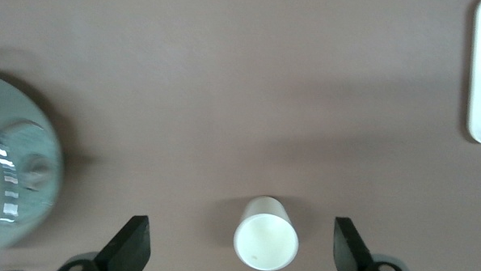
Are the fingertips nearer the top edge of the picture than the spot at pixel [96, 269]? Yes.
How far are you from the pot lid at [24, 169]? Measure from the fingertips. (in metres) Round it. My estimate: 0.32 m.
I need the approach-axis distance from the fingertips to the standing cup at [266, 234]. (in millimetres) Close to 222 mm.
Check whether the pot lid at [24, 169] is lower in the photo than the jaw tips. No.
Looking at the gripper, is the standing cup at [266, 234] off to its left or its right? Right, as far as I can tell.
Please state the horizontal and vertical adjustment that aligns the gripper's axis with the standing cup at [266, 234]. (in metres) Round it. Shift 0.02 m to the right and 0.11 m down.
